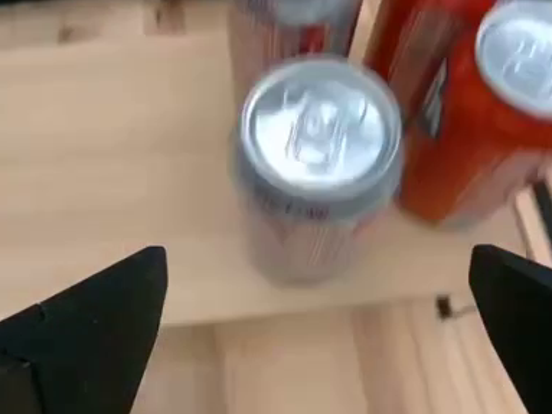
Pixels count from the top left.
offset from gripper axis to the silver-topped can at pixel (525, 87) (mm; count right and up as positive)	(+85, +27)
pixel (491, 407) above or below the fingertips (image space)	below
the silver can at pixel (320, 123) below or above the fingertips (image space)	above
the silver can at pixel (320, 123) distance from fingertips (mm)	72
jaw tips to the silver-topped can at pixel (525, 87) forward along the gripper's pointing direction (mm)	86
